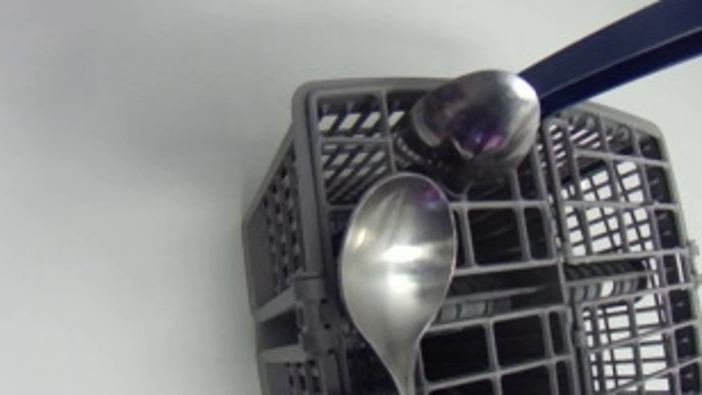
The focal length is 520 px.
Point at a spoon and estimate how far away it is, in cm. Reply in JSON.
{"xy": [400, 227], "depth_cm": 11.3}
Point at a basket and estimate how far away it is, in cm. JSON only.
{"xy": [561, 336], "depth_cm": 14.4}
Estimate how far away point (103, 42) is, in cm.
20.9
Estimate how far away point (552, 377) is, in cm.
14.1
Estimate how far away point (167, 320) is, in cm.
20.8
